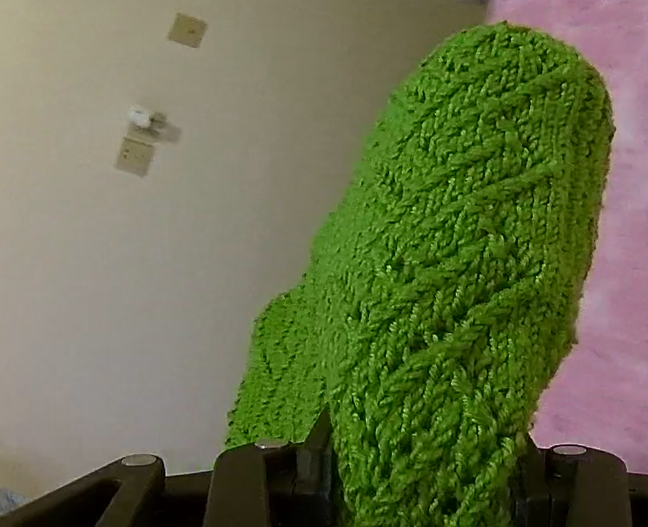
Pixel x=260, y=31 — depth?
Answer:
around 1.67 m
Depth of pixel x=234, y=185 from the viewer?
Answer:
around 1.62 m
Give me the range from the camera to pixel x=175, y=314.
Answer:
around 1.54 m
Compute the depth of pixel x=385, y=36 in camera coordinates.
Answer:
around 1.78 m
Work out how far pixel x=227, y=97 is from the camera's viewpoint.
Answer:
around 1.63 m
Tell me if pixel x=164, y=195 is nearer to the camera than 0.65 m.
Answer:
nope
